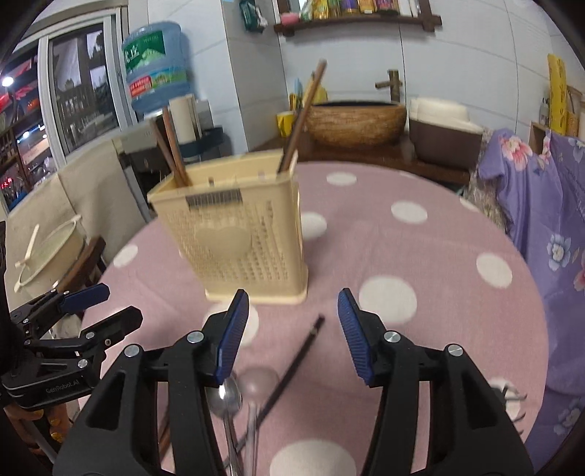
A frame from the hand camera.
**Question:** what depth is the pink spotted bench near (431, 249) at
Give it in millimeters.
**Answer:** 287 mm.

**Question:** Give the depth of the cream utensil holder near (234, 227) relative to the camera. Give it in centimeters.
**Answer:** 19.2 cm.

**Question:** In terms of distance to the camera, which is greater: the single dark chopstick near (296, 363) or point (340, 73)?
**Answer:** Point (340, 73).

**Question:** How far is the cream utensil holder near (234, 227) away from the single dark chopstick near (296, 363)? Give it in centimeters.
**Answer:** 14.2 cm.

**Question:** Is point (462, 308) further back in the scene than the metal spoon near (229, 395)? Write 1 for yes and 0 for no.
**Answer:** 1

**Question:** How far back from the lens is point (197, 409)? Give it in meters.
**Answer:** 0.043 m.

